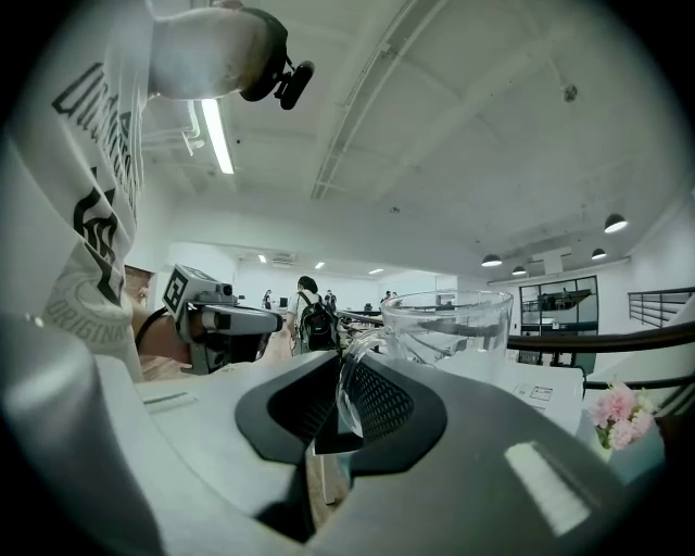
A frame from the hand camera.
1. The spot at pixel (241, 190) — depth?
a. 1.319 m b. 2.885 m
b
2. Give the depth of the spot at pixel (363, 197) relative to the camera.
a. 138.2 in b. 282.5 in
a
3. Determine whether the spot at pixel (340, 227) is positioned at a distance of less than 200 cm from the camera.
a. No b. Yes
a
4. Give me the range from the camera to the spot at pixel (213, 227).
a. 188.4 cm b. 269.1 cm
b
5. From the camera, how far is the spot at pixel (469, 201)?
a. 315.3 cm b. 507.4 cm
a
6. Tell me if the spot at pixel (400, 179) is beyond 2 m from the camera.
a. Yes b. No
a
